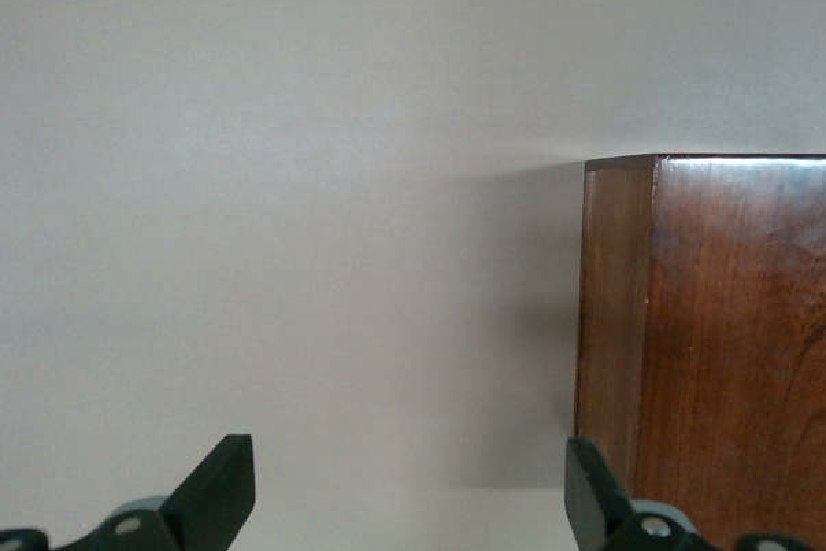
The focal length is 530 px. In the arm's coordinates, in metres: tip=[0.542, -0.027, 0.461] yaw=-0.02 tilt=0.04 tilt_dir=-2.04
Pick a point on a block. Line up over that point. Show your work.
Block: pixel (726, 392)
Where the gripper would land: (441, 266)
Gap right in the image: about 0.234 m
Gap up in the image: about -0.079 m
Image right, in the arm's axes = (cos(yaw), sin(yaw)) = (cos(-0.02), sin(-0.02)) = (1.000, -0.020)
Image up, in the arm's axes = (-sin(yaw), cos(yaw)) = (0.020, 1.000)
Move = gap right * image right + gap up * image up = 0.234 * (1.000, -0.020) + (-0.079) * (0.020, 1.000) = (0.232, -0.084) m
Goal = tip + move = (0.542, -0.027) + (0.232, -0.084) = (0.774, -0.111) m
Distance to move = sqrt(0.232^2 + (-0.084)^2) = 0.247 m
Lined up already (within 0.02 m)? 0.247 >= 0.02, so no
